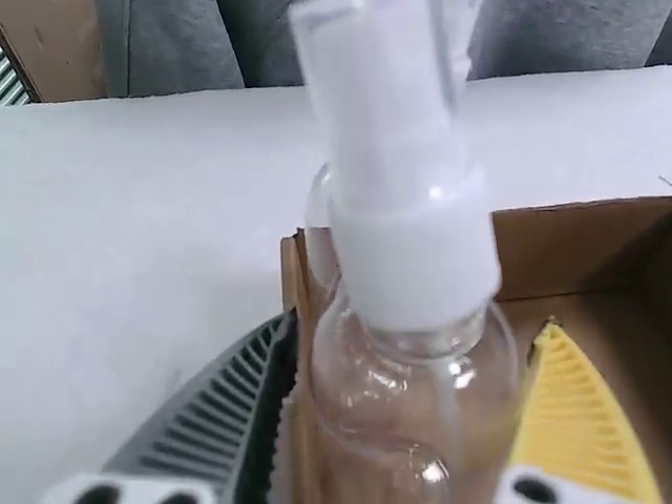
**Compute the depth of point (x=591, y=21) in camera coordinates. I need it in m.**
0.345 m

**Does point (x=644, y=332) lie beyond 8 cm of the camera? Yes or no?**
Yes

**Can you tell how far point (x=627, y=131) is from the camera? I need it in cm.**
31.4 cm

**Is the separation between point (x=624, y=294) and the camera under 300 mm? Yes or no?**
Yes

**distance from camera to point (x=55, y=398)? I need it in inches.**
7.7 in

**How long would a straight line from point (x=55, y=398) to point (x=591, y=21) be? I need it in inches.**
16.0 in

